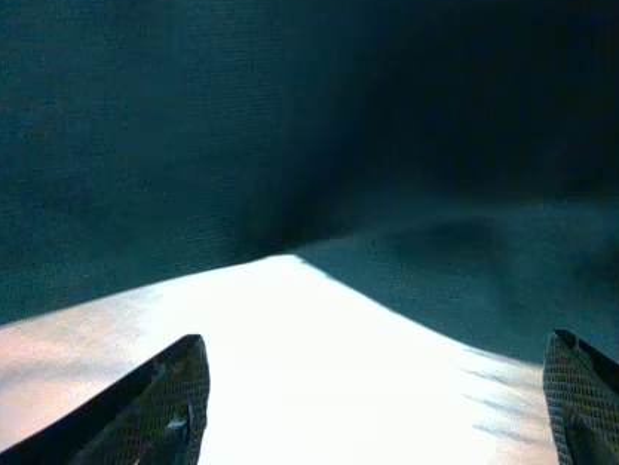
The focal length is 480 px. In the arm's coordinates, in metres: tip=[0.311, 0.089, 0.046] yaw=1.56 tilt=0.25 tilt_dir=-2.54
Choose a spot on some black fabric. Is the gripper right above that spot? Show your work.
Black fabric: pixel (204, 100)
Spot straight below the gripper: (400, 265)
Gap right in the image ≈ -0.062 m
Gap up in the image ≈ 0.050 m
Image right, in the arm's axes = (cos(yaw), sin(yaw)) = (cos(1.56), sin(1.56)) = (0.011, 1.000)
Image up, in the arm's axes = (-sin(yaw), cos(yaw)) = (-1.000, 0.011)
Move = gap right × image right + gap up × image up = -0.062 × (0.011, 1.000) + 0.050 × (-1.000, 0.011) = (-0.051, -0.061) m
New position = tip + move = (0.311, 0.089) + (-0.051, -0.061) = (0.260, 0.028) m
Distance to move = √((-0.051)² + (-0.061)²) = 0.080 m
Lined up (within 0.02 m)? 0.080 ≥ 0.02, so no
